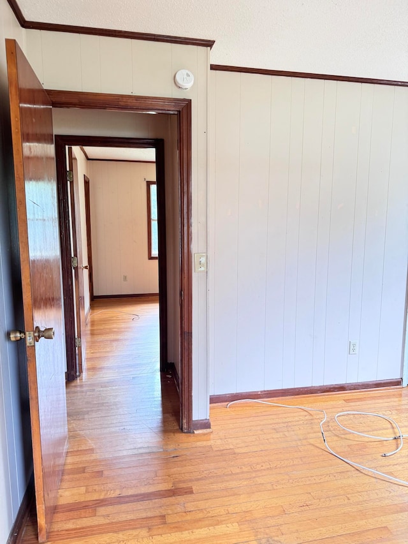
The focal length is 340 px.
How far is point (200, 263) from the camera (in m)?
2.207
